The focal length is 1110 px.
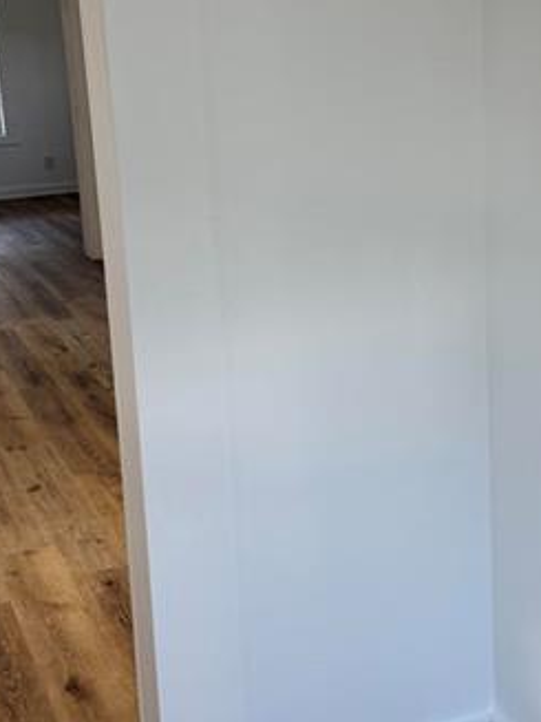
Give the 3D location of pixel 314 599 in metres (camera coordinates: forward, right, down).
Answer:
(1.97, 0.08, 0.41)

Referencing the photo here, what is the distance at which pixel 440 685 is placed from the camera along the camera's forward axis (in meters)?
2.11

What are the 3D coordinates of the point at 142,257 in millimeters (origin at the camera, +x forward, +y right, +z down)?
(1690, -193, -159)

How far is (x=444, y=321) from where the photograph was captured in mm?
1933

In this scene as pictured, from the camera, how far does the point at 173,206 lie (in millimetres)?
1686

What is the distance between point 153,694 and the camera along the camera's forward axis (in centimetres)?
193

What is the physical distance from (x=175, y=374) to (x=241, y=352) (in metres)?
0.12

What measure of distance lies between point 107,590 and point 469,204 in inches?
70.3

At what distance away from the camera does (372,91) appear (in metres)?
1.78

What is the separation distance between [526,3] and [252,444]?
32.8 inches

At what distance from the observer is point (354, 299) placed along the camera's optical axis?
186 centimetres

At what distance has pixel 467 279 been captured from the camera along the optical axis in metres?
1.93

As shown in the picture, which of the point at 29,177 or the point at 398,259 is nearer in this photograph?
the point at 398,259

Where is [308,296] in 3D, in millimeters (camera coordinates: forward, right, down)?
(1826, 63, -107)

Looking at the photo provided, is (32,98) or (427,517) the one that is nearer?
(427,517)

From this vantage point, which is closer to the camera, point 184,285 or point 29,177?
point 184,285

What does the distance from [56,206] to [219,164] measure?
935cm

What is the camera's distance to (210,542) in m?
1.85

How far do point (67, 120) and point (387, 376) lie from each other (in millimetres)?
10214

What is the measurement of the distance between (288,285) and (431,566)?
24.0 inches

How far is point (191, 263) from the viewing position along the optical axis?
1719mm
